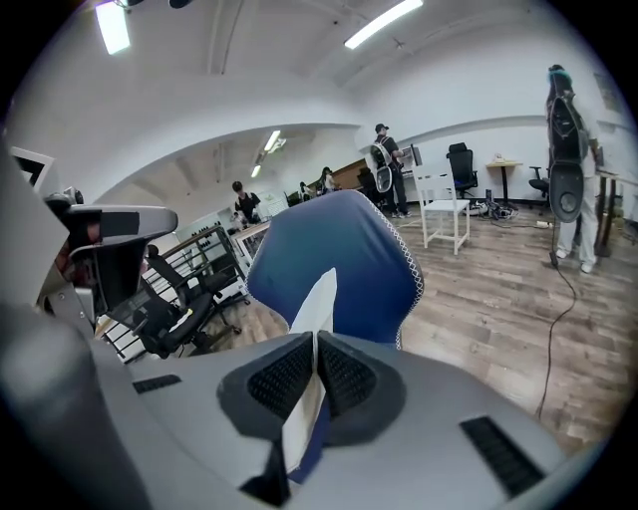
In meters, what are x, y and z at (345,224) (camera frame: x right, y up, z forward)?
(0.054, 0.067, 0.305)

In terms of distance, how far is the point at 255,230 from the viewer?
1779 mm

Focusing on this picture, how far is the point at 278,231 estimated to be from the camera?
385mm

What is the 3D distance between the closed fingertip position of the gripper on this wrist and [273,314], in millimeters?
1302

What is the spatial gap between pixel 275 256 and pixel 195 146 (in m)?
2.183

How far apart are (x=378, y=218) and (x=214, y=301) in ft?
5.466

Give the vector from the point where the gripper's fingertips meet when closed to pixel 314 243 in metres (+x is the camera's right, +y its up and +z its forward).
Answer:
(-0.003, 0.083, 0.233)

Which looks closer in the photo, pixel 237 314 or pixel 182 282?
pixel 182 282

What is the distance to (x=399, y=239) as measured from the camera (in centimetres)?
23.7

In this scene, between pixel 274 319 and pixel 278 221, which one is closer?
pixel 278 221

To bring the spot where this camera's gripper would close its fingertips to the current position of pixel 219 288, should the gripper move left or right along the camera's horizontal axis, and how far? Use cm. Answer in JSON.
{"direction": "left", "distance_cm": 95.2}

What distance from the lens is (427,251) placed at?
4.263 ft

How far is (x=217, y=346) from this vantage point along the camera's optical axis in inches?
40.90

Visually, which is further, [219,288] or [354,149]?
[354,149]

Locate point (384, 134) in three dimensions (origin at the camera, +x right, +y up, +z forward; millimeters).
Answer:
(1100, 2065, 2020)

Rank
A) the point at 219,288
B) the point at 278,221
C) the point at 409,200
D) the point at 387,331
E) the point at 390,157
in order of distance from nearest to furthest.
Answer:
the point at 387,331
the point at 278,221
the point at 219,288
the point at 390,157
the point at 409,200

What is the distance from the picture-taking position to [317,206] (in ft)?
1.077

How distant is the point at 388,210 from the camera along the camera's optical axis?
3051 mm

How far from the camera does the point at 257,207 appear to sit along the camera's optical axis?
1985mm

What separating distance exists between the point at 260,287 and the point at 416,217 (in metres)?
2.640

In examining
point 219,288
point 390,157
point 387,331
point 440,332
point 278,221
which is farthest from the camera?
point 390,157

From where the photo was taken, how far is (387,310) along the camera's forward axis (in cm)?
28.6

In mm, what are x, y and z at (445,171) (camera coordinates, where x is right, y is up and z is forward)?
(977, 662, 875)

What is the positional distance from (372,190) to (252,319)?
127.49 inches

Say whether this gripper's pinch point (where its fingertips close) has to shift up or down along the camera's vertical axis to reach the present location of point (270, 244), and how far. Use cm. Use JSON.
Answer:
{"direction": "up", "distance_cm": 8.7}

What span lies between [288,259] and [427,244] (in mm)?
1554

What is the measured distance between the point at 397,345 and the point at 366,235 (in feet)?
0.923
